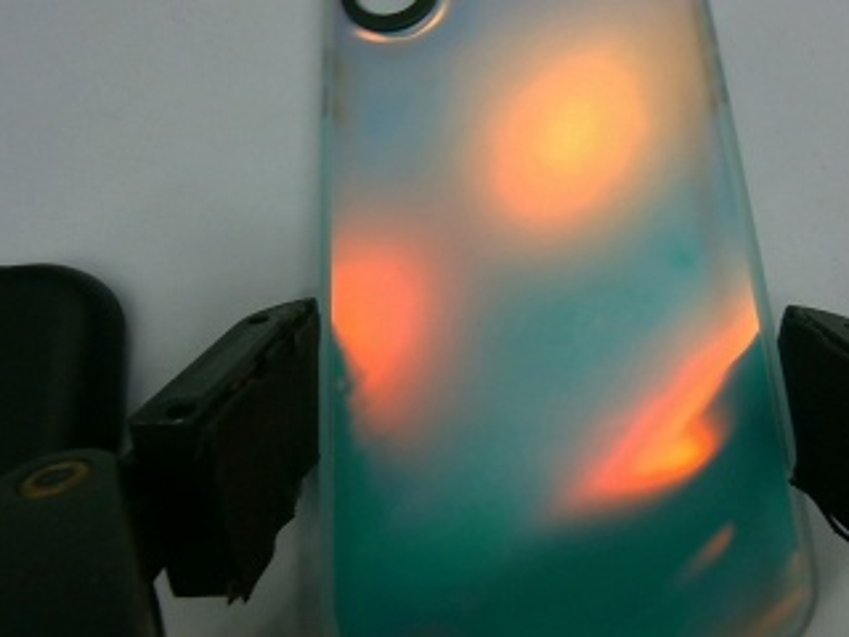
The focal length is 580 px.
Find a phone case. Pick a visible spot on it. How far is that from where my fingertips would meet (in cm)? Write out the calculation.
Where the fingertips would meet: pixel (542, 357), depth ≈ 11.4 cm
Phone case: pixel (558, 500), depth ≈ 8.0 cm
Forward = object depth − fingertip depth = 8.0 − 11.4 = -3.4 cm
Right of the fingertips ≈ -0.1 cm
Down from the fingertips ≈ 1.8 cm
Distance = √(forward² + right² + down²) = √((-3.4)² + (-0.1)² + 1.8²) = 3.8 cm
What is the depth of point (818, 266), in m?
0.105
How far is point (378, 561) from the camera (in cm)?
7.9
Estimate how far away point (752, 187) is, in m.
0.109
